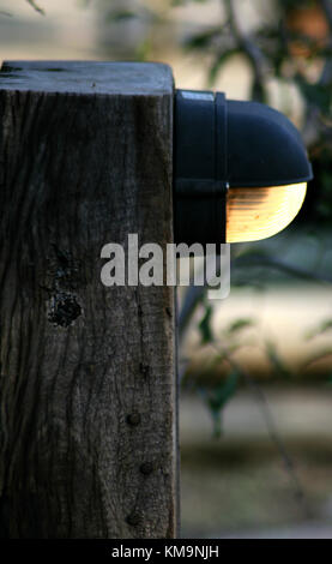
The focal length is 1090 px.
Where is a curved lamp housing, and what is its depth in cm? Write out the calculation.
Pixel: (235, 169)
Endpoints: (216, 94), (253, 240)
Size in the image = √((253 - 216)² + (240 - 94)²) = 151 px
True size ≈ 15.3 cm
Distance = focal length × true size / size in the image = 1090 × 15.3 / 151 = 110.4 cm
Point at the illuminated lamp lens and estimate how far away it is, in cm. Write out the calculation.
Pixel: (261, 210)
Endpoints: (227, 226), (306, 190)
Size in the image = √((306 - 227)² + (226 - 190)²) = 87 px
True size ≈ 9.3 cm
Distance = focal length × true size / size in the image = 1090 × 9.3 / 87 = 116.5 cm
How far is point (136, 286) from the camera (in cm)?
108.9
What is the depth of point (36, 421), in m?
1.093
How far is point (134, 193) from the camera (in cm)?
107.3
